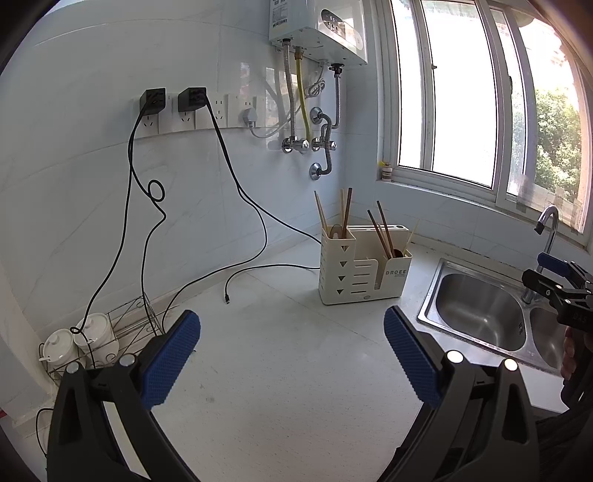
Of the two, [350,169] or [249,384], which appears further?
[350,169]

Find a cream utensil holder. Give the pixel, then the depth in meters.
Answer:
[365, 267], 0.478 meters

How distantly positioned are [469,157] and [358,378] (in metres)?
0.907

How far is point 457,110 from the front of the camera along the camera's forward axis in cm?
61.2

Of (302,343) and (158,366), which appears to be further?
(302,343)

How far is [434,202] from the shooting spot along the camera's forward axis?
2.383 ft

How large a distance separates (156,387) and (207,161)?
0.512m

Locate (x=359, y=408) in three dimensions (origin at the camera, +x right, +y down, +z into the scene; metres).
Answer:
(0.105, 0.253, 0.285)

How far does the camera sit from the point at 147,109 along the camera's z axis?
0.283m

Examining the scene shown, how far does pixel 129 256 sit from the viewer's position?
1.318 feet

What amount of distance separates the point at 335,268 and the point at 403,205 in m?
0.536

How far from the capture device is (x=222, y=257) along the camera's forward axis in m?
0.603

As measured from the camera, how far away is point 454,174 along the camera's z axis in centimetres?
73.5

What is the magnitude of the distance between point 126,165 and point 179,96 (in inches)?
7.01

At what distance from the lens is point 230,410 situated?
28.4cm

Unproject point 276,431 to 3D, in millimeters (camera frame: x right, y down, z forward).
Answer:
(-25, 270, 256)

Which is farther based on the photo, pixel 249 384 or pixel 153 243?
pixel 153 243

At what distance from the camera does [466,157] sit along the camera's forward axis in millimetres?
672
